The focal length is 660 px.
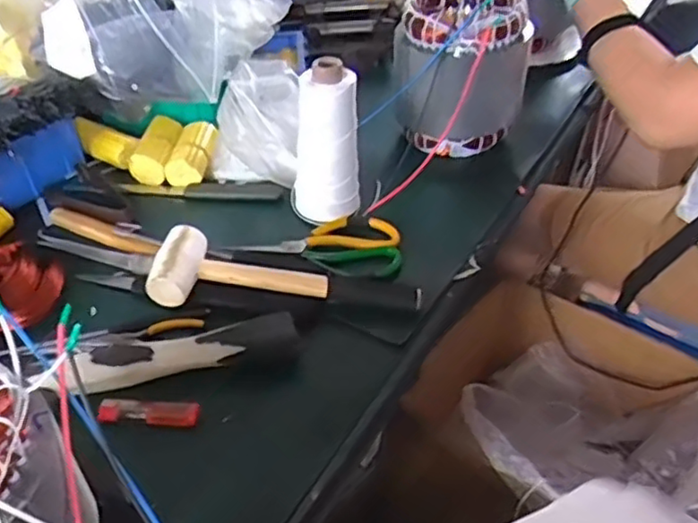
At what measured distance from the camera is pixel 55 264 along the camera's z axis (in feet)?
2.340

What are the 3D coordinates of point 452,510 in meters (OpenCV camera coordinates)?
(0.146, 0.355, 0.929)

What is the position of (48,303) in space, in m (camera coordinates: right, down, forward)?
(-0.327, 0.045, 0.684)

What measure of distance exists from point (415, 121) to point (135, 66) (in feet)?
1.168

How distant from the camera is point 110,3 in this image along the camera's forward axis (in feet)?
2.555

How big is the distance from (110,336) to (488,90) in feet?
1.732

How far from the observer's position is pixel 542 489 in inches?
33.40

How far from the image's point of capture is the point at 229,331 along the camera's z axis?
1.942 feet

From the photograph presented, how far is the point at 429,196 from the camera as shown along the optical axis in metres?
0.938

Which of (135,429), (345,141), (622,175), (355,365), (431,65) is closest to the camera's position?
(135,429)

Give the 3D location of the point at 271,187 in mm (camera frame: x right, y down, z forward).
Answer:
(-95, -86, 795)

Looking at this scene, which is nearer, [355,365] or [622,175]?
[355,365]

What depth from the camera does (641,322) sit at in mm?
1104

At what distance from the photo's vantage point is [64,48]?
0.833 m

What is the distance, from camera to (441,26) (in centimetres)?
78.0

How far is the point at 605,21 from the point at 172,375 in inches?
27.30

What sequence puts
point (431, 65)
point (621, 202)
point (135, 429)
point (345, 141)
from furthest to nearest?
1. point (621, 202)
2. point (431, 65)
3. point (345, 141)
4. point (135, 429)

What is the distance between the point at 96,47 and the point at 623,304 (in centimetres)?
88.0

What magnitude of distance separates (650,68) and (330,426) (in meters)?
0.583

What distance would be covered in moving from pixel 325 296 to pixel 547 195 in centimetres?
62.7

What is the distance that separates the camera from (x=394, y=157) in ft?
2.985

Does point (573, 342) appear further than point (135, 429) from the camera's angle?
Yes

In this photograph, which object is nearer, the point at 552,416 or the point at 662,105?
the point at 662,105
